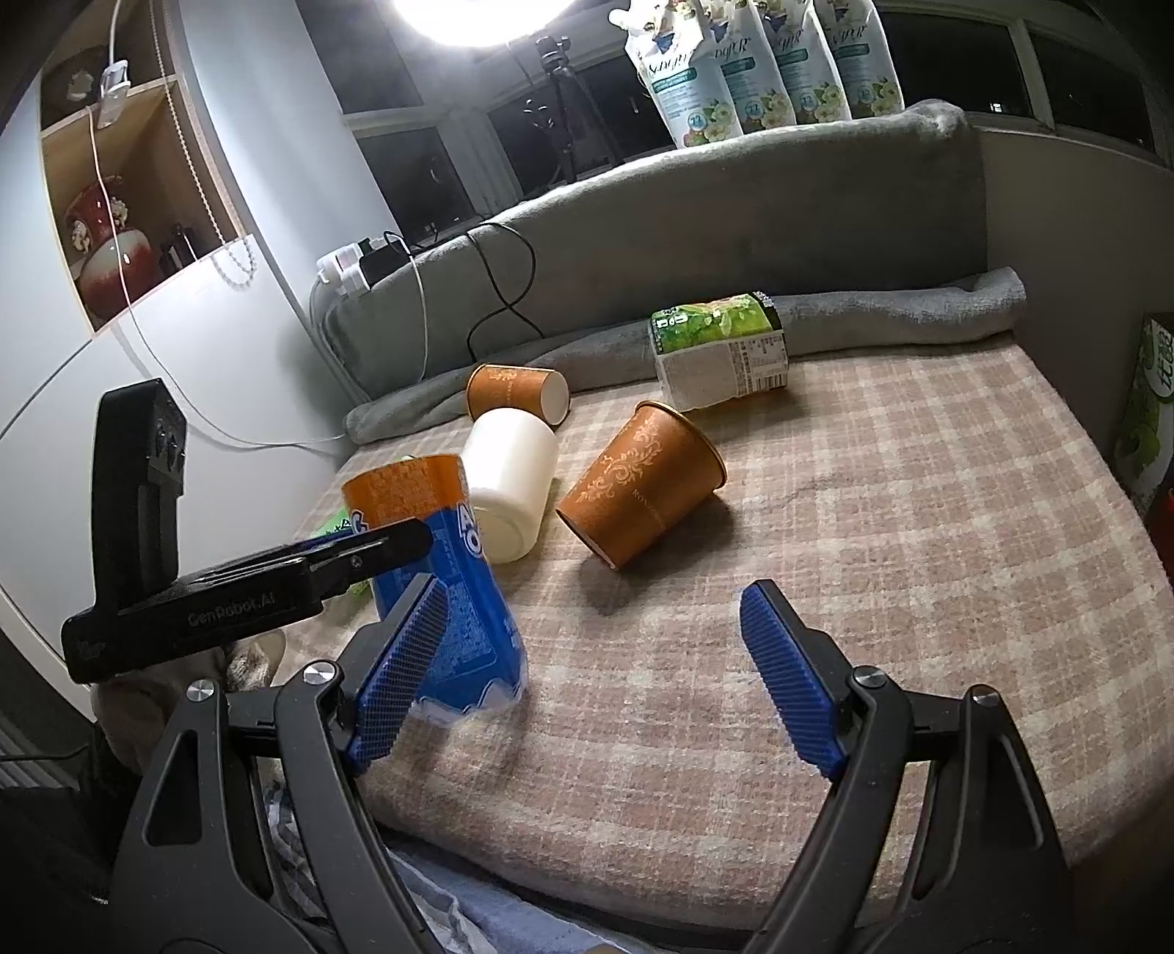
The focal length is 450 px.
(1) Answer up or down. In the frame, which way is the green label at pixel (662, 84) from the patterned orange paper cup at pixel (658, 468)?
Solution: Up
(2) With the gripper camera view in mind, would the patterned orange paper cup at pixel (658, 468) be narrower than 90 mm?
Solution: Yes
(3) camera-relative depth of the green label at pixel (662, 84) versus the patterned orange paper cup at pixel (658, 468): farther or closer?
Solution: Farther
